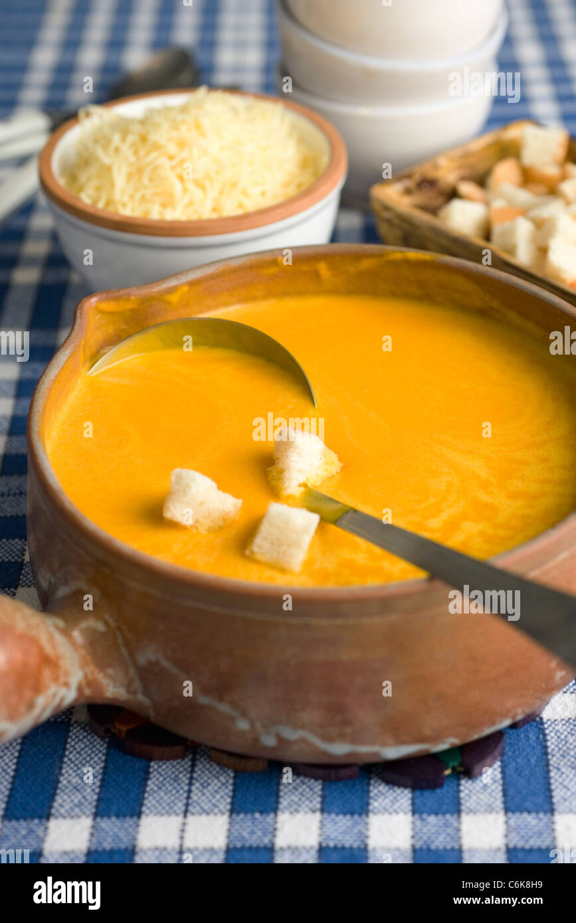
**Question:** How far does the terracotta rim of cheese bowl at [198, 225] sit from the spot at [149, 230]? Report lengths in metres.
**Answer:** They're about 0.021 metres apart.

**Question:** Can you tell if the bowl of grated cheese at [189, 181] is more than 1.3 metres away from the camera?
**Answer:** No.

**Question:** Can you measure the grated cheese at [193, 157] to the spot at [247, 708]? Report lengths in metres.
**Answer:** Roughly 0.282 metres.

